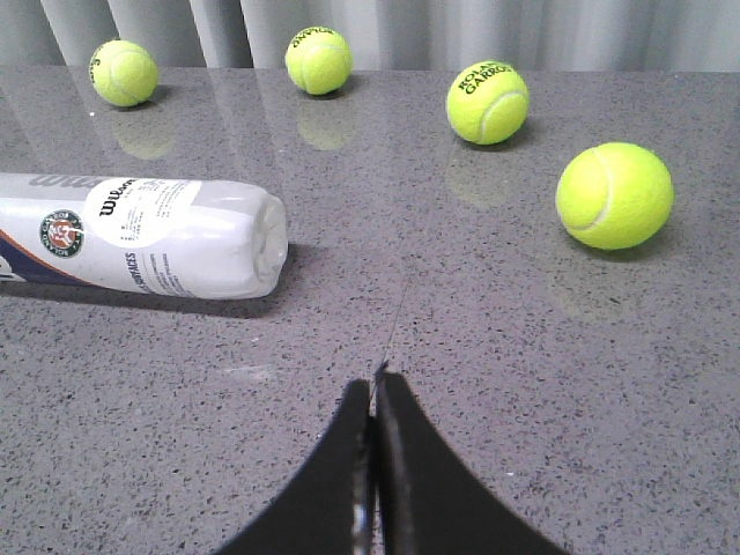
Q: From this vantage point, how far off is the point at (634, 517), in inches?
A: 9.0in
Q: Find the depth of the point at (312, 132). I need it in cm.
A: 53.7cm
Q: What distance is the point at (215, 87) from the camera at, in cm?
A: 66.0cm
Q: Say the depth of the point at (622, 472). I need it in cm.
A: 24.3cm
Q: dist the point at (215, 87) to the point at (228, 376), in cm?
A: 45.4cm
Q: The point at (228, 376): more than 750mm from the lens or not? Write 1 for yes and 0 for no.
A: 0
